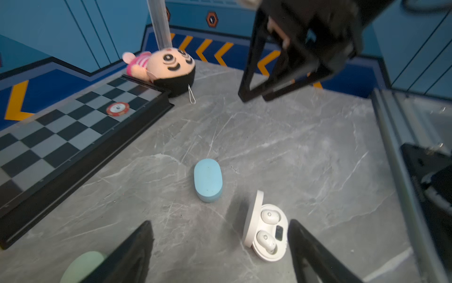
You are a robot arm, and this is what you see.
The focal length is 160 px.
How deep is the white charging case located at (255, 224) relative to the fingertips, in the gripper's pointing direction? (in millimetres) 51 millimetres forward.
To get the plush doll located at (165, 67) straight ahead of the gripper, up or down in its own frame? In the gripper's frame, pointing straight at the plush doll located at (165, 67) requires the gripper to move up.
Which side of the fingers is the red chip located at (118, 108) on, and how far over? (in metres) It comes to 0.195 metres to the left.
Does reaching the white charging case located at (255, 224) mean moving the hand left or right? It's right for the white charging case located at (255, 224).
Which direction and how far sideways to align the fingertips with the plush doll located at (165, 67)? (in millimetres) Roughly 113 millimetres to the left for the plush doll located at (165, 67).
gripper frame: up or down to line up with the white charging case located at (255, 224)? In the tool frame, pointing straight at the white charging case located at (255, 224) requires the gripper to move down.
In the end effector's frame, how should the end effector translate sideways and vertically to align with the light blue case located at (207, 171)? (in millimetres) The in-plane displacement from the gripper axis to the light blue case located at (207, 171) amounts to 16 millimetres to the left and 58 millimetres down.
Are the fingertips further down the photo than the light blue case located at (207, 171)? Yep.
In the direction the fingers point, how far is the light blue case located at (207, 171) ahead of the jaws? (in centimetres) Close to 12.8 centimetres.
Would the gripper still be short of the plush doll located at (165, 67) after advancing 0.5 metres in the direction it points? nope
